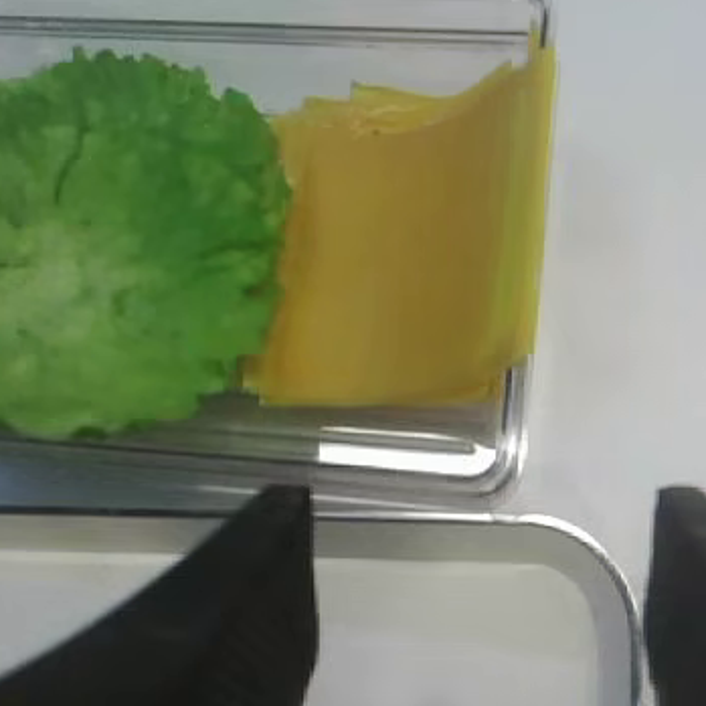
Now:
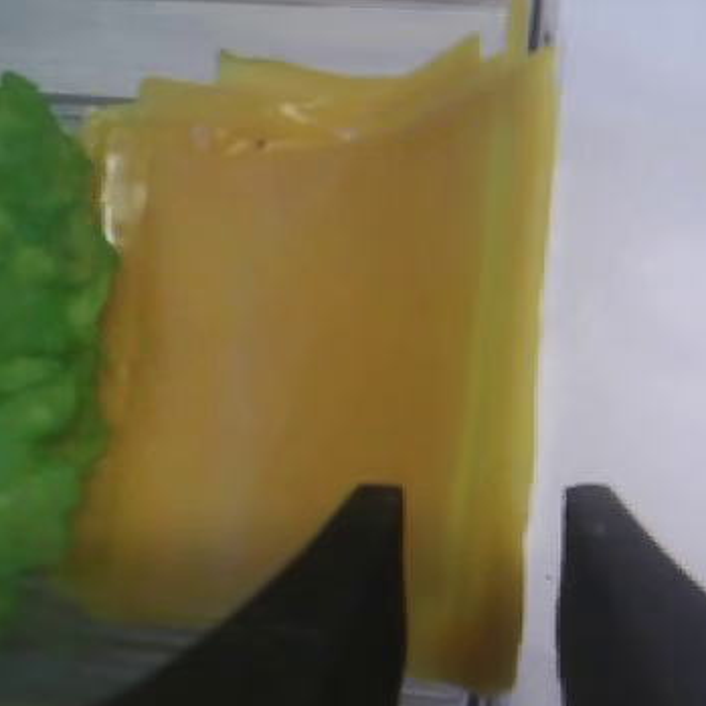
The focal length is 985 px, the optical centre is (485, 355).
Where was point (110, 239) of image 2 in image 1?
[288, 181]
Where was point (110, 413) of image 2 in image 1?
[284, 280]
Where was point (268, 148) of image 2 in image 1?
[381, 134]
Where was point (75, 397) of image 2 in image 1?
[266, 268]
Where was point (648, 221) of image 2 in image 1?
[617, 198]
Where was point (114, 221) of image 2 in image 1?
[289, 176]
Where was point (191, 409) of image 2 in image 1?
[334, 277]
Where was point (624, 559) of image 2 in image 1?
on the gripper
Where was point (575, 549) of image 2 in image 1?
on the gripper
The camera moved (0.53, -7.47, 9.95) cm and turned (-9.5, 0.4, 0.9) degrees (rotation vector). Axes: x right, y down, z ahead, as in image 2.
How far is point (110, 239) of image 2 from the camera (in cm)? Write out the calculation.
In image 1: (288, 181)
Lens distortion: small
With the camera's turn undone = (288, 181) rotated by (9.5, -0.4, -0.9) degrees = (268, 9)
Shift in y = 9 − 239 = -230 px
Pixels from centre = 9 − 355 = -346 px
Depth = (focal length × move down − pixels from centre × move ahead) ÷ shift = (985 × (-7.47) − (-346) × 9.95) ÷ (-230) = (-7357.95 − (-3442.7)) ÷ (-230) = -3915.25 ÷ (-230) = 17.0 cm
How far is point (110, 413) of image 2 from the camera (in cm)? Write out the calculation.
In image 1: (284, 280)
Lens distortion: small
With the camera's turn undone = (284, 280) rotated by (9.5, -0.4, -0.9) degrees = (269, 115)
Shift in y = 115 − 413 = -298 px
Pixels from centre = 115 − 355 = -240 px
Depth = (focal length × move down − pixels from centre × move ahead) ÷ shift = (985 × (-7.47) − (-240) × 9.95) ÷ (-298) = (-7357.95 − (-2388)) ÷ (-298) = -4969.95 ÷ (-298) = 16.7 cm
